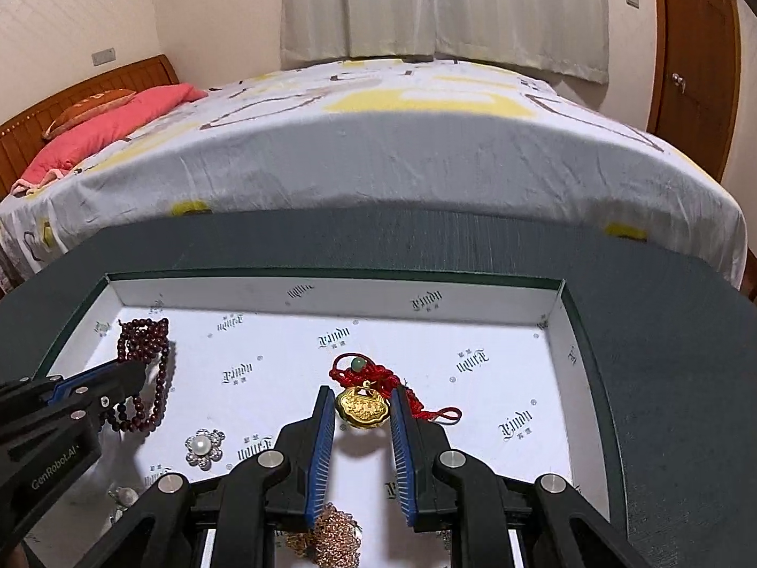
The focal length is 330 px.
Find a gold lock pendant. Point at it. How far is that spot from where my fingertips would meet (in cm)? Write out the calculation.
Where the fingertips would meet: at (365, 405), depth ~ 12.9 cm
Gold lock pendant: at (361, 408), depth ~ 12.2 cm
Ahead = object depth - fingertip depth = 12.2 - 12.9 = -0.7 cm
Right of the fingertips ~ -0.2 cm
Down from the fingertips ~ -0.1 cm
Total distance = sqrt(ahead**2 + right**2 + down**2) = sqrt((-0.7)**2 + (-0.2)**2 + (-0.1)**2) = 0.7 cm
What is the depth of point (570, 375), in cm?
13.7
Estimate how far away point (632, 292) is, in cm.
20.5
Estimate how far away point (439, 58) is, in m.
1.191
